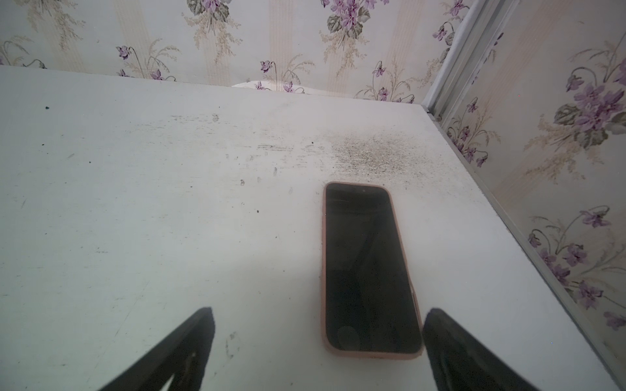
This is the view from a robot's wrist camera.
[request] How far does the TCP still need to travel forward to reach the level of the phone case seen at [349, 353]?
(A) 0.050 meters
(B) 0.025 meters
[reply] B
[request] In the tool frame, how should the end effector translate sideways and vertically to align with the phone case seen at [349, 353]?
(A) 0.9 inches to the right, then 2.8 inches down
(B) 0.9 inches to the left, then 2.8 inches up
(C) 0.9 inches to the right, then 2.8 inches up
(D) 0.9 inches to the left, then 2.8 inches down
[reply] A
